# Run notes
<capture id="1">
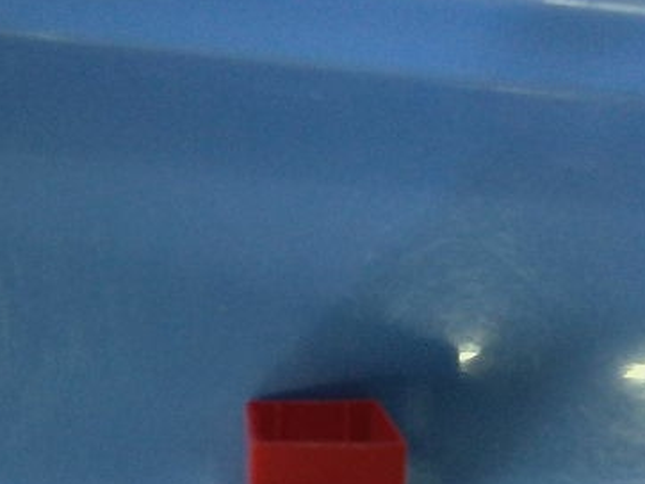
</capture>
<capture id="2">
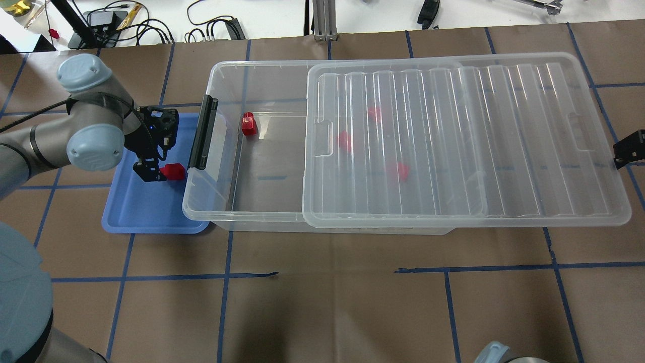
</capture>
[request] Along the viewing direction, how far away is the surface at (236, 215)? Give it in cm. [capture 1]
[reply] 19 centimetres
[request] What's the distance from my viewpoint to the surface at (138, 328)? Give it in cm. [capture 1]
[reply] 19 centimetres
